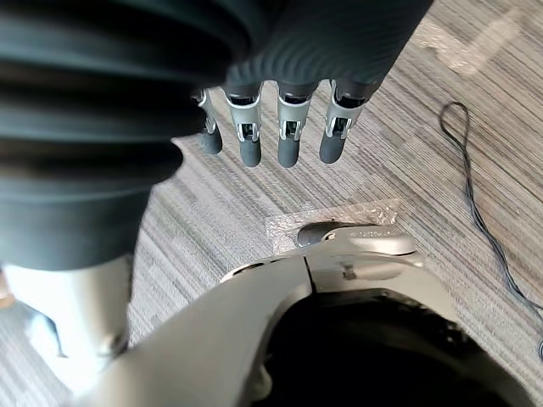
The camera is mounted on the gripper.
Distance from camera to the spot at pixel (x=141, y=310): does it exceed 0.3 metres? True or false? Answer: true
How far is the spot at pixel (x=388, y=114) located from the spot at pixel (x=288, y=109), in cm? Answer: Close to 53.7 centimetres.
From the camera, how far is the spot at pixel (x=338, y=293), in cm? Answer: Roughly 9.2 centimetres.
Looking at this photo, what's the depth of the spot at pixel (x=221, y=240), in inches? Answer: 24.1 inches, roughly.
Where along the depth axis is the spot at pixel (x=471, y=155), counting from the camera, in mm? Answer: I'd say 549 millimetres.
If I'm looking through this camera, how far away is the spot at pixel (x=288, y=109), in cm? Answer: Roughly 14.6 centimetres from the viewpoint.
